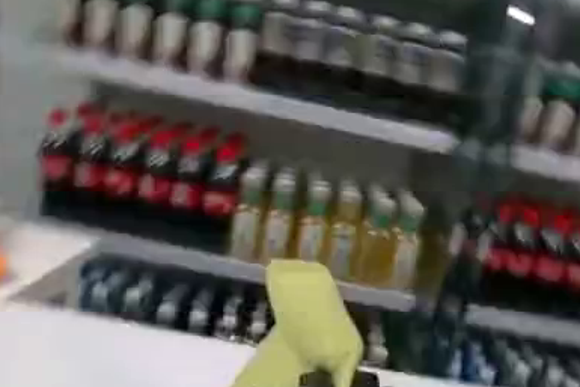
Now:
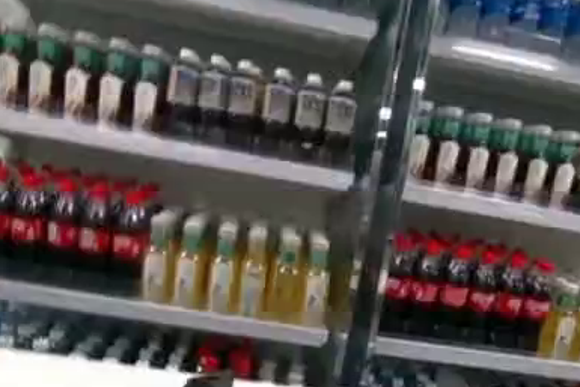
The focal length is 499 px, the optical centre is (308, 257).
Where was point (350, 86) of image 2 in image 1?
[457, 38]
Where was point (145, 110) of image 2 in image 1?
[241, 60]
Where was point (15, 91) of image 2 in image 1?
[110, 36]
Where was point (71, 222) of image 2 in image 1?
[163, 176]
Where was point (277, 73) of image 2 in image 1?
[380, 21]
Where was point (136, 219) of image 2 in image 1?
[226, 174]
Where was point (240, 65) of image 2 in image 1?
[341, 12]
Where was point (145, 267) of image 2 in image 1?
[235, 224]
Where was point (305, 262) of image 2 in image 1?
[396, 226]
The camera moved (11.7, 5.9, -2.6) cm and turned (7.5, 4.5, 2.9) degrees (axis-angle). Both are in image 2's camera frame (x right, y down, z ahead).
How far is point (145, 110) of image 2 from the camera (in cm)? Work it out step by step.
Same point in image 1: (241, 60)
Lens distortion: small
Without the rotation = (241, 60) rotated by (-7.5, -4.5, -2.9) degrees = (196, 134)
Shift in x = 196 - 145 = 51 px
Pixels from centre = 196 - 308 = -112 px
Depth = (focal length * move right - pixels from centre * move ahead) / shift = (499 * 11.7 - (-112) * (-2.6)) / 51 = (5838.3 - 291.2) / 51 = 5547.1 / 51 = 108.8 cm
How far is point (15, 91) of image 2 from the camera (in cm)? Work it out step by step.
Same point in image 1: (110, 36)
Lens distortion: small
Without the rotation = (110, 36) rotated by (-7.5, -4.5, -2.9) degrees = (64, 115)
Shift in x = 64 - 15 = 49 px
Pixels from centre = 64 - 308 = -244 px
Depth = (focal length * move right - pixels from centre * move ahead) / shift = (499 * 11.7 - (-244) * (-2.6)) / 49 = (5838.3 - 634.4) / 49 = 5203.9 / 49 = 106.2 cm
